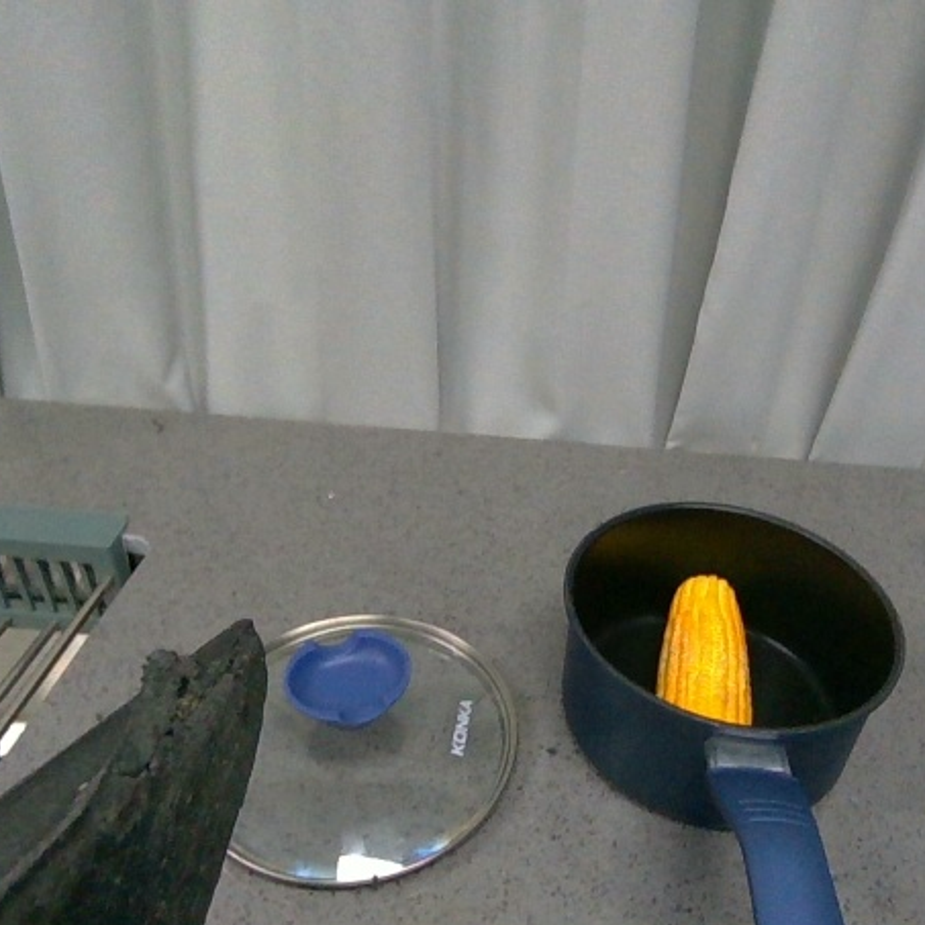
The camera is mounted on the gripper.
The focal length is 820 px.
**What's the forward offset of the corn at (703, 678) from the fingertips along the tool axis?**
About 8.8 in.

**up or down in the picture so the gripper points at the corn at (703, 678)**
Down, in the image.

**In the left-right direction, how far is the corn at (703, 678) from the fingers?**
Roughly 3.1 in to the right for the corn at (703, 678).

